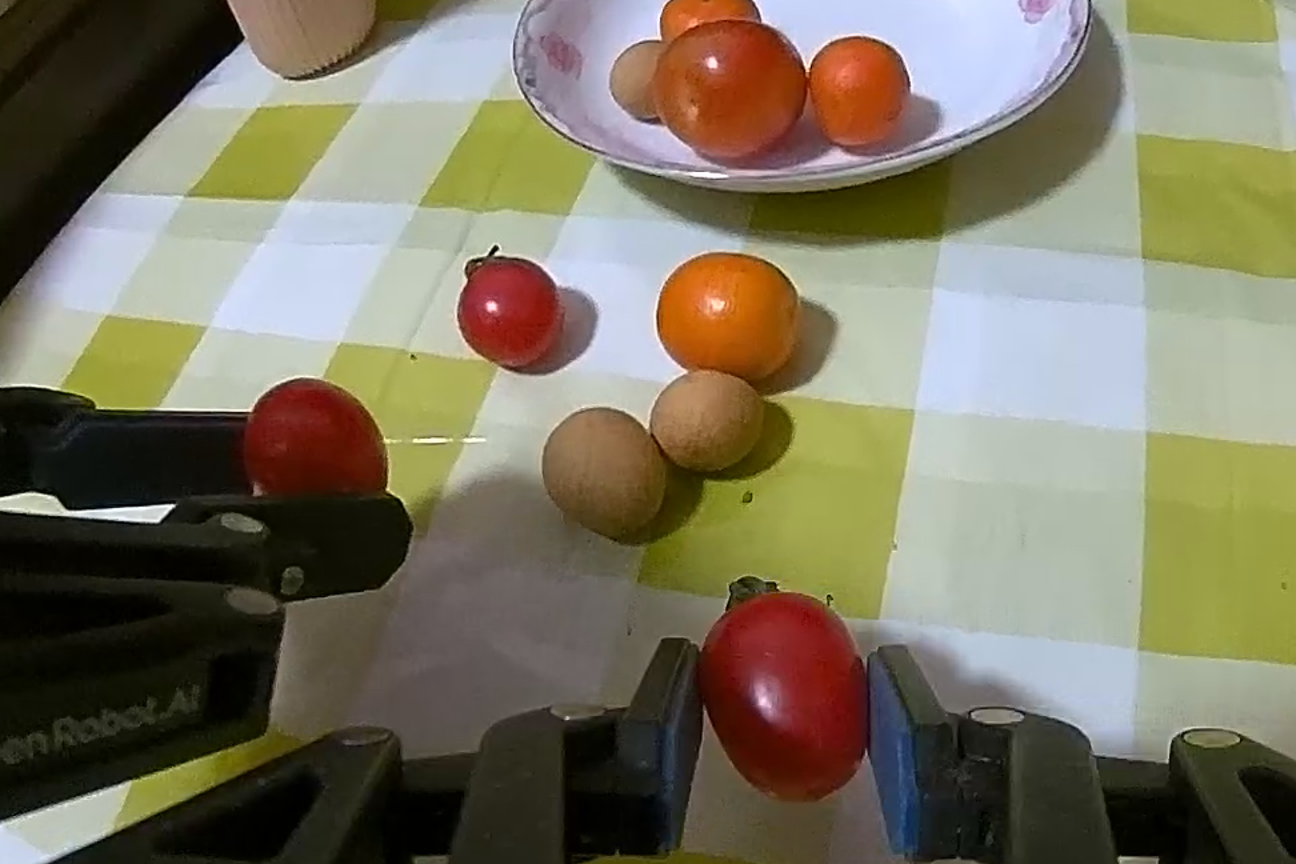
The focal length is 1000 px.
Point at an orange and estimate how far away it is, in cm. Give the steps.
Pixel: (728, 308)
Edges: (659, 299), (798, 329)
Span in pixels = √((798 - 659)² + (329 - 299)²) = 142 px
Physical span ≈ 3.5 cm
Distance from the camera = focal length × physical span / span in pixels = 1000 × 3.5 / 142 = 24.6 cm
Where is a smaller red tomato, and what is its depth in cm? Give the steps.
Pixel: (506, 308)
Edges: (497, 363), (524, 259)
Span in pixels = √((524 - 497)² + (363 - 259)²) = 107 px
Physical span ≈ 2.9 cm
Distance from the camera = focal length × physical span / span in pixels = 1000 × 2.9 / 107 = 27.1 cm
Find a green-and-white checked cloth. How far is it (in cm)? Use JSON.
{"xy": [1291, 392], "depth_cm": 23.0}
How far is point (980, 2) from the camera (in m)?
0.318
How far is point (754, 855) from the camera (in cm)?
18.6
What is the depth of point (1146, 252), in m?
0.262
